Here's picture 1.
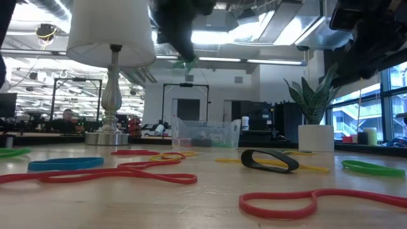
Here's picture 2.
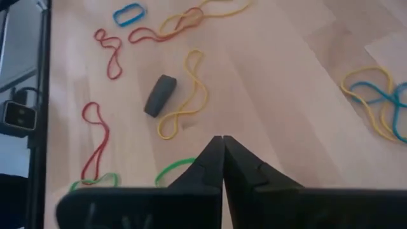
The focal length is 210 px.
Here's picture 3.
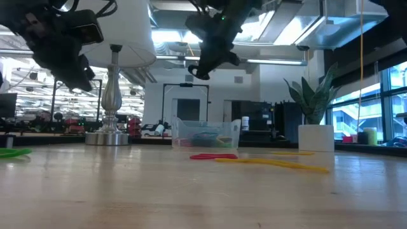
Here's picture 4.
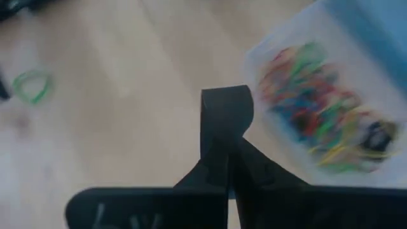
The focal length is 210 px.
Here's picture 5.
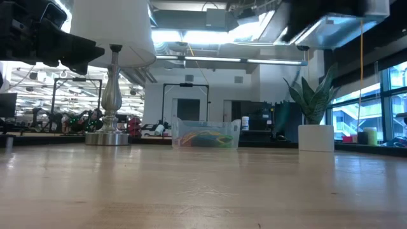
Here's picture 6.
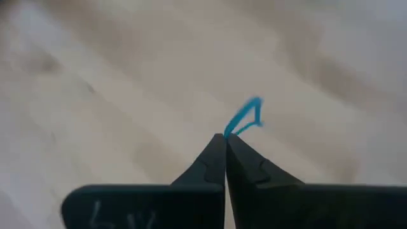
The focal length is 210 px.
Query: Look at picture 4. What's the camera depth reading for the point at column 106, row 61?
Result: 0.321 metres.
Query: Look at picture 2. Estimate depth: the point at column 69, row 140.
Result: 0.324 metres.
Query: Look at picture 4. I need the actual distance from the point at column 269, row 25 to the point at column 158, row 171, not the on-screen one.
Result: 0.262 metres.
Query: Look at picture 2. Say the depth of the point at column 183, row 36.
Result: 0.328 metres.
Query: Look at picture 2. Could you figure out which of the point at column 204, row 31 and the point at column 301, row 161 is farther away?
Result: The point at column 204, row 31.
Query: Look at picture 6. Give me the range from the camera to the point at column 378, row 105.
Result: 0.267 metres.
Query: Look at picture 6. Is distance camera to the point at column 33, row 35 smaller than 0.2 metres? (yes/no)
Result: No.
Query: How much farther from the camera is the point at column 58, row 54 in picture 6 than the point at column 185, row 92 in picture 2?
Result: 0.049 metres.
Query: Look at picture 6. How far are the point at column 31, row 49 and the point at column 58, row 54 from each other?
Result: 0.053 metres.
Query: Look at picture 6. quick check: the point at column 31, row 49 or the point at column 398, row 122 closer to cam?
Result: The point at column 398, row 122.
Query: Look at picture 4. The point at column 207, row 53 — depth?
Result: 0.305 metres.
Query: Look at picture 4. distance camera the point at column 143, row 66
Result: 0.312 metres.
